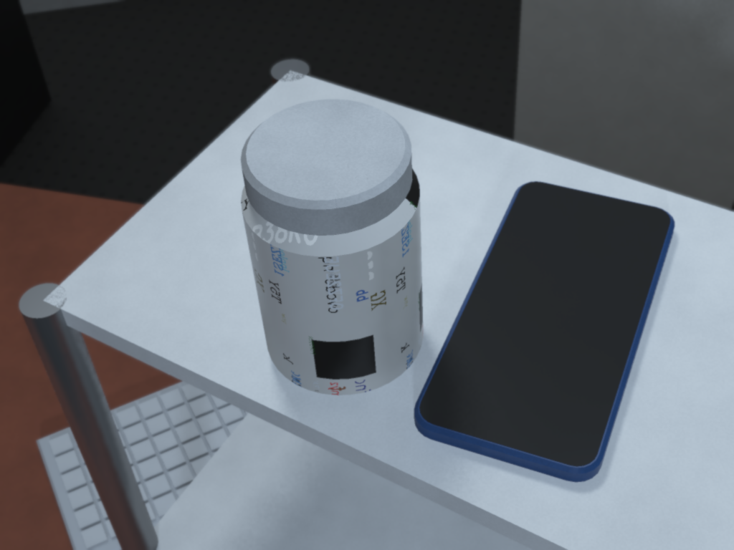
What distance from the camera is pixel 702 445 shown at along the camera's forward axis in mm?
375

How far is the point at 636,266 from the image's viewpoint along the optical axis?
42.6cm

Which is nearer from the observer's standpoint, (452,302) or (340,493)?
(452,302)

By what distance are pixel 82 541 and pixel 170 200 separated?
41.8 cm

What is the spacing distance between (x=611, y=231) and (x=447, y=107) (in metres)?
2.106

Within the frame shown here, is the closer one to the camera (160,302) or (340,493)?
(160,302)

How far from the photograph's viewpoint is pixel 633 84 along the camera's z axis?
6.755 ft

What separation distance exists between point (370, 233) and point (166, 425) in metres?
0.572

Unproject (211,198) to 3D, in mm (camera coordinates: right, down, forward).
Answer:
(-70, -34, 481)

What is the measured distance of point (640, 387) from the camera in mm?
394

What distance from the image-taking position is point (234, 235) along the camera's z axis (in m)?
0.463

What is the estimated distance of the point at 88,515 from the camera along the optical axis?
816 millimetres

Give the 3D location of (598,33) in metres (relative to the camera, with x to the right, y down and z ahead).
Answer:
(0.434, -0.453, 2.000)

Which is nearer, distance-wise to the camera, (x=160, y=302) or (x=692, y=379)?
(x=692, y=379)

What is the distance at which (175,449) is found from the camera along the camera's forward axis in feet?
2.804

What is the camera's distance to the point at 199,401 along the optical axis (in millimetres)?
887

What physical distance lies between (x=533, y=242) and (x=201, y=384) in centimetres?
14.6
